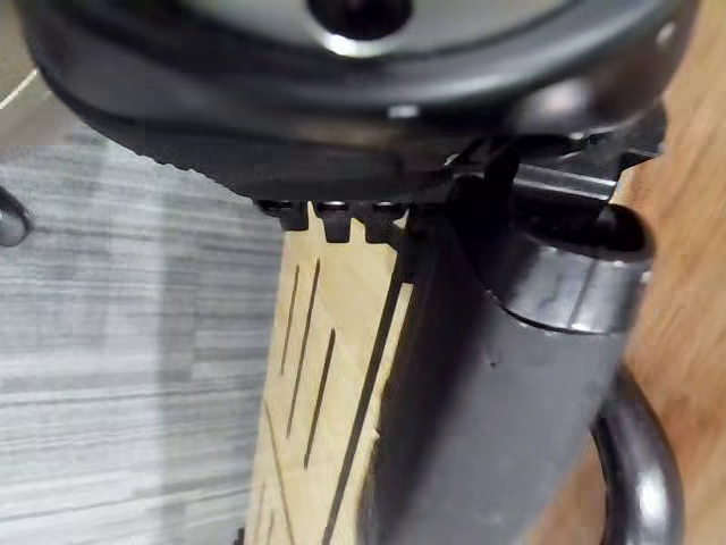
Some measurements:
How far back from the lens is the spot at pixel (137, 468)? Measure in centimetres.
76.0 centimetres
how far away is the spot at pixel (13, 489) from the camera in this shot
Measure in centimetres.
67.1 centimetres
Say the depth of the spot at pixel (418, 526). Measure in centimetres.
7.0 centimetres
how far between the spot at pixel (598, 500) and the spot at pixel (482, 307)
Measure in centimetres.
9.7 centimetres
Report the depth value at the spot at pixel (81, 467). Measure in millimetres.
709 millimetres
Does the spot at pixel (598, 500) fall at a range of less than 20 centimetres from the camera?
Yes
